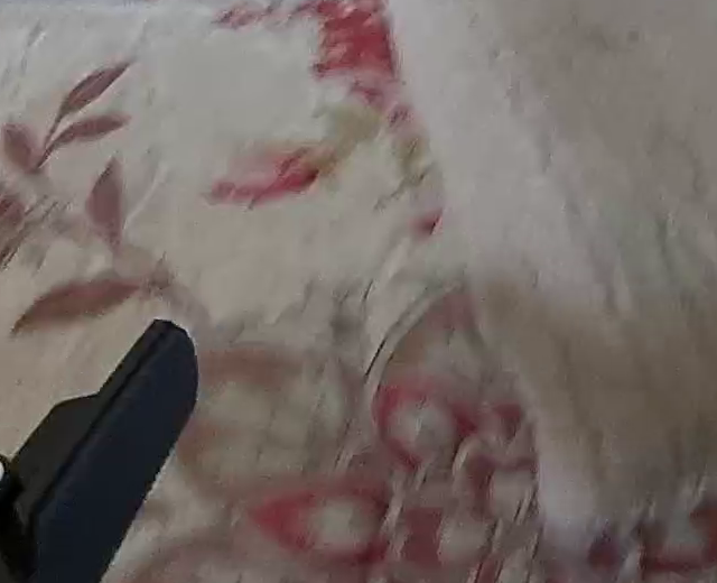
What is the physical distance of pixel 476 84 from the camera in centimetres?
17.2

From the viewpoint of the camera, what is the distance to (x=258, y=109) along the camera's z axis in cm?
23.8

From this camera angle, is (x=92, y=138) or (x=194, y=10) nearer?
(x=92, y=138)

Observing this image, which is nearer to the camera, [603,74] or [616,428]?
[616,428]

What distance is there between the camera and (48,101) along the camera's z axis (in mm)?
243

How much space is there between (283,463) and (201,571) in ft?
0.111

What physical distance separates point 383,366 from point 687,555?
89 mm

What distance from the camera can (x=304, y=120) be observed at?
234 millimetres

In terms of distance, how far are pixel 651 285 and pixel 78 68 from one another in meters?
0.232

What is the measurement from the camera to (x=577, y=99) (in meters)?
0.157

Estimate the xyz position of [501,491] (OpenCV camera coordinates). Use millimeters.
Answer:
(31, 48, 155)

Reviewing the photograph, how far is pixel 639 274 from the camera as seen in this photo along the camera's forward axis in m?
0.131

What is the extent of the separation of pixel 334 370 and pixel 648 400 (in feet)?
0.270

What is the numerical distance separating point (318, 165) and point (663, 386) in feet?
0.443

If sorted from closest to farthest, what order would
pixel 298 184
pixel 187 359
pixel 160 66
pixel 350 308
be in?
1. pixel 187 359
2. pixel 350 308
3. pixel 298 184
4. pixel 160 66

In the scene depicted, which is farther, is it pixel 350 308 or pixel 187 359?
pixel 350 308

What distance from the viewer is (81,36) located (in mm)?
267

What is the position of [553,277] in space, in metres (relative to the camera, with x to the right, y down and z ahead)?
(0.039, -0.002, 0.136)

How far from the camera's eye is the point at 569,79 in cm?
16.1

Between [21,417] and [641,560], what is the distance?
157 millimetres

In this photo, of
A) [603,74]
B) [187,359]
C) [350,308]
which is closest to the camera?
[187,359]

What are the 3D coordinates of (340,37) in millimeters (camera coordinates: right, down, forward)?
(-9, -100, 262)

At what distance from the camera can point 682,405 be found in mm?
120
